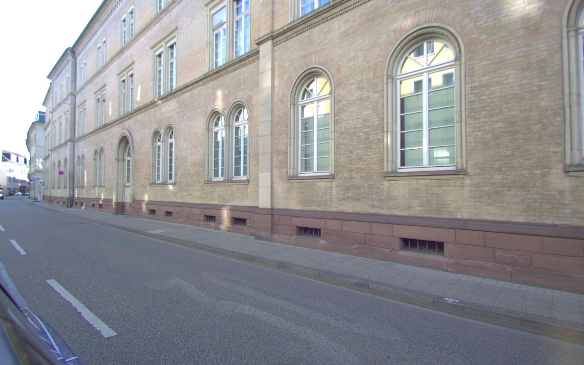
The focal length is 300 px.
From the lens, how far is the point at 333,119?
7.42 metres

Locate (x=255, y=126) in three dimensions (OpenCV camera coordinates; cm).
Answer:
(-107, -174, 997)

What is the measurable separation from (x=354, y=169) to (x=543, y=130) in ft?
11.1

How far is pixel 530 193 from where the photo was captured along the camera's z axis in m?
4.78

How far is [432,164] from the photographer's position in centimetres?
602

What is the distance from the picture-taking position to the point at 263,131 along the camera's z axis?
902 cm

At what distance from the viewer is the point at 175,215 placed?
44.4ft

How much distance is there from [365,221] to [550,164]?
325 centimetres

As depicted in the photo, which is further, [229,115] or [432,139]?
[229,115]

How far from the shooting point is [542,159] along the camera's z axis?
4685 millimetres

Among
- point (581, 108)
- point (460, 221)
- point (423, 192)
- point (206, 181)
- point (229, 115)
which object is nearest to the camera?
point (581, 108)

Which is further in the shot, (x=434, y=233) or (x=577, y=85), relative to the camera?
(x=434, y=233)

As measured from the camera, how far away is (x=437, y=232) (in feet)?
18.6

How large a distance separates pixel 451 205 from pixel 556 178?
1.52 meters

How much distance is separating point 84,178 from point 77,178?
8.99ft

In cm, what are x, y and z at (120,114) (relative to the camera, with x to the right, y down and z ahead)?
(-1078, -419, 1958)

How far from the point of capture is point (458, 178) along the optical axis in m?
5.50

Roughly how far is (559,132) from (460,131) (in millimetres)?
1343

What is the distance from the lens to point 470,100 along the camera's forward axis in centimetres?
536

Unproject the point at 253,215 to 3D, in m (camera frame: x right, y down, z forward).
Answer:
(-1.11, 1.06, 9.79)

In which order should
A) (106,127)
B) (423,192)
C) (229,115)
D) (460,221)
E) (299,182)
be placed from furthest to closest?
(106,127) > (229,115) > (299,182) > (423,192) > (460,221)

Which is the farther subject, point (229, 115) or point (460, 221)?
point (229, 115)

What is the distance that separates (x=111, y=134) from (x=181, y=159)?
10261mm
